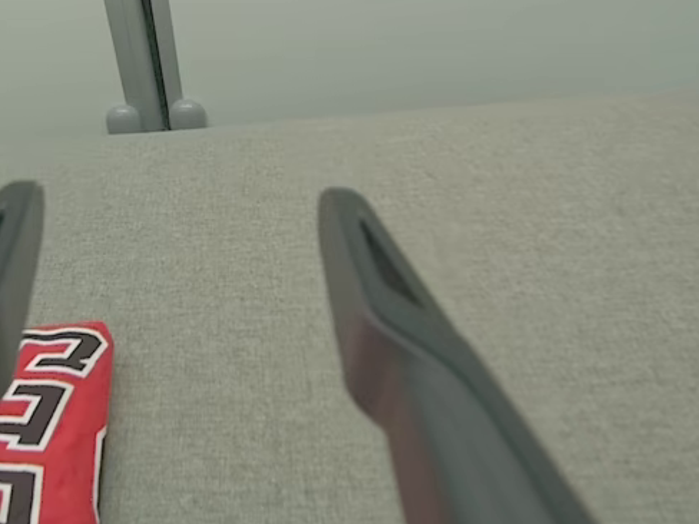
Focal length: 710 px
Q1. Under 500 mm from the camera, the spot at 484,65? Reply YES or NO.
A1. NO

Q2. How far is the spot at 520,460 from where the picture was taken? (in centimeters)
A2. The camera is 7.3 cm from the spot at 520,460.

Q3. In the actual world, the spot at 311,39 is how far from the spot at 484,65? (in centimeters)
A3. roughly 17.2 cm

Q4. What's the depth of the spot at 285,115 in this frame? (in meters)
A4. Somewhere near 0.727 m.

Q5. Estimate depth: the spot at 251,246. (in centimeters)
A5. It's 32.9 cm away.

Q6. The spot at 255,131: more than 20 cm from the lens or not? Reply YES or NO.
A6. YES

